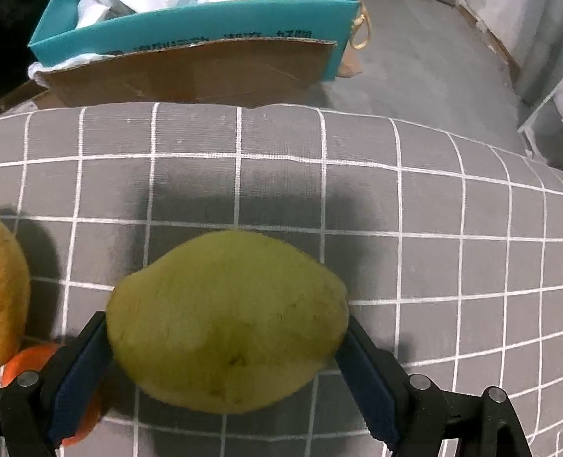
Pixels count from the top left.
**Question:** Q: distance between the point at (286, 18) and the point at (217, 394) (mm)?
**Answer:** 309 millimetres

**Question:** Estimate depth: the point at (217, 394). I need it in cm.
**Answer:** 7.2 centimetres

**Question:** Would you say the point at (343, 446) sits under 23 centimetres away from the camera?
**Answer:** yes

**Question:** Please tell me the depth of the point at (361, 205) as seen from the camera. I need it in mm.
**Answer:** 141 millimetres

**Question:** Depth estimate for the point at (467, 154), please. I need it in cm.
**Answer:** 14.9 centimetres

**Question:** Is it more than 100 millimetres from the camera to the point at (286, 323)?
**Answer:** no

